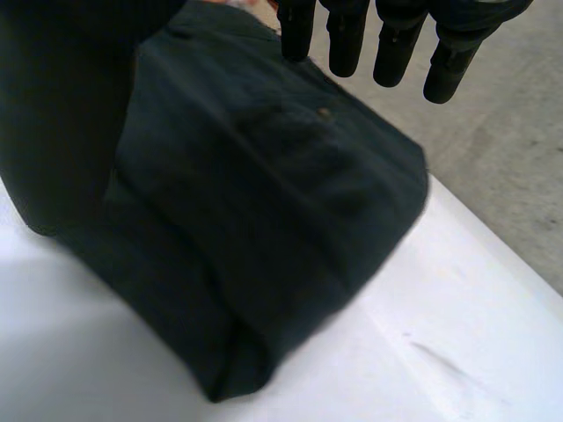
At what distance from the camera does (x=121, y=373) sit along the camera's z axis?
0.114 meters

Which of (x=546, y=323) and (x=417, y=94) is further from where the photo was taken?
(x=417, y=94)

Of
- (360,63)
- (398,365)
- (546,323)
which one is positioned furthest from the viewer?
(360,63)

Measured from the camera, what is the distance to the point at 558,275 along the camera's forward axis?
0.568 m

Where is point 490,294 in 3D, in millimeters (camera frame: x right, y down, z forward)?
(216, 88, 350)

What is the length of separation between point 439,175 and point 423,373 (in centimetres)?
57.3

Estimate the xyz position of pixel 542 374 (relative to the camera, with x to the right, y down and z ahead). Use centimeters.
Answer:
(21.5, 13.5, 28.0)

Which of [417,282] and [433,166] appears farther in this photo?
[433,166]

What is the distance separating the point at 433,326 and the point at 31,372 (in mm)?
227

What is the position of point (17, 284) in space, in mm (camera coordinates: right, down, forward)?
(-91, 26, 119)

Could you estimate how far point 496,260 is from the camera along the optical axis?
1.554 ft

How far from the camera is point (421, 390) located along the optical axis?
0.597 ft

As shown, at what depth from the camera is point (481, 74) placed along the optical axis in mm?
636

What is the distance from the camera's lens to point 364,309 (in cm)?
20.8

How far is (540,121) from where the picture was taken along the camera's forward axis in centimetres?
58.0

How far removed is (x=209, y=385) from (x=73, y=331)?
0.050 m

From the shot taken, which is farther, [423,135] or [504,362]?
[423,135]

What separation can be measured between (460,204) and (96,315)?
653mm

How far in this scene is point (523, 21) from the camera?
59.4 cm

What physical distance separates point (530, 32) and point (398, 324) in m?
0.637

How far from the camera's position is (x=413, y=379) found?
0.606 ft

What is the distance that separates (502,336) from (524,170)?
42.4 centimetres

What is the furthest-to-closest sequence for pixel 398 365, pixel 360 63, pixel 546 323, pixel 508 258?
pixel 360 63, pixel 508 258, pixel 546 323, pixel 398 365
